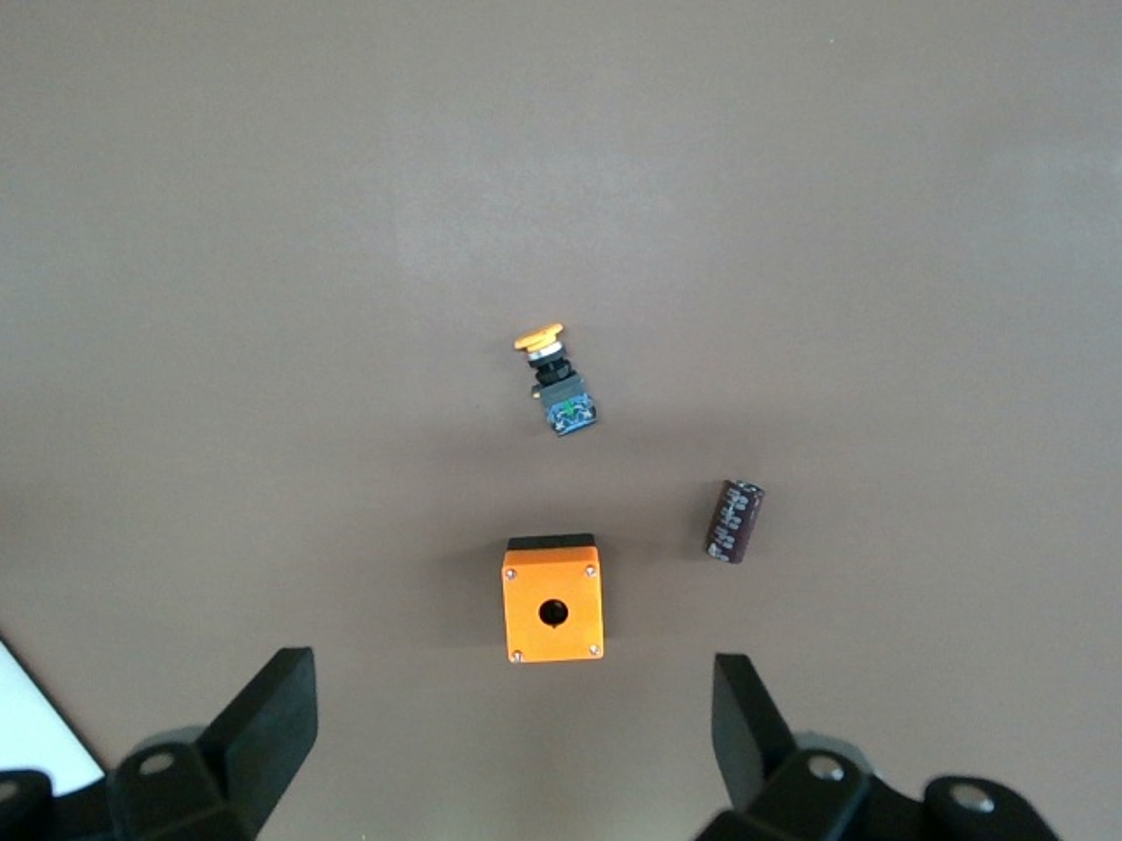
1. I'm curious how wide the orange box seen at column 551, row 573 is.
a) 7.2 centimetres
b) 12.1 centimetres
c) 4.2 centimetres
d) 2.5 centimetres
a
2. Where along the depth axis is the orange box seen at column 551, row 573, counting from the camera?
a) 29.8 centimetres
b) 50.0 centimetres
b
